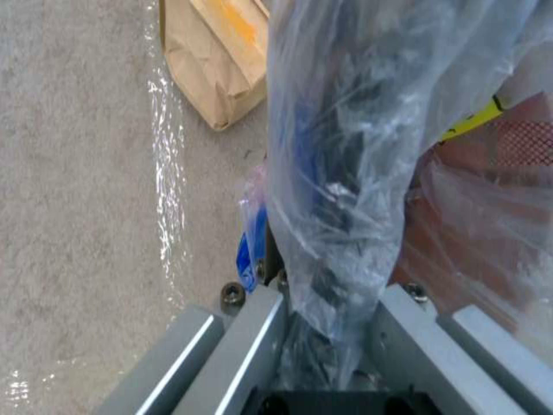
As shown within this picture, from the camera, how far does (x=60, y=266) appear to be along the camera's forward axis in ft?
1.196

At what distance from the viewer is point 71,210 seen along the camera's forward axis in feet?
1.197

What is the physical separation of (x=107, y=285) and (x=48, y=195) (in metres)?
0.114

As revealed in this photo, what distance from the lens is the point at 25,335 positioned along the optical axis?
35.9cm

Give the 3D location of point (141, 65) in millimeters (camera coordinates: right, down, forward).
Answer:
(-180, -141, 375)

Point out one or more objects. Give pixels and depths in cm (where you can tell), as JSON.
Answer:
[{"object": "brown paper bag", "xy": [222, 59], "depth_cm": 32.8}, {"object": "clear bag", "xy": [345, 143]}]

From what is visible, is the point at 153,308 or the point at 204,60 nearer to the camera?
the point at 204,60

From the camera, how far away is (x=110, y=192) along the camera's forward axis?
0.373 meters

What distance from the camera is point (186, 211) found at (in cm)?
39.3

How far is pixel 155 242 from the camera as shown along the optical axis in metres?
0.386

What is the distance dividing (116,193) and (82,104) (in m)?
0.095

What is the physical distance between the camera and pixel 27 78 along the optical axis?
0.351m

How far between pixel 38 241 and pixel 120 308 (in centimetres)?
11.8

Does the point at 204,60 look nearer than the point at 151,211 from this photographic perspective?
Yes

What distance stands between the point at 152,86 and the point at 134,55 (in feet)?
0.121

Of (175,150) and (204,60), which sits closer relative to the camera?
(204,60)

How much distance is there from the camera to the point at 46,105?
0.355 m

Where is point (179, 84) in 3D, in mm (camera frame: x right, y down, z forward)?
(-128, -121, 372)
